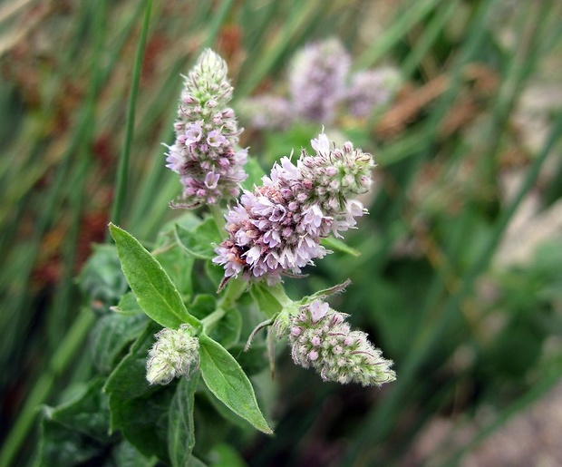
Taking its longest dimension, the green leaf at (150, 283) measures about 0.019 m.
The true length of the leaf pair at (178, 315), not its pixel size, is 0.036 m.
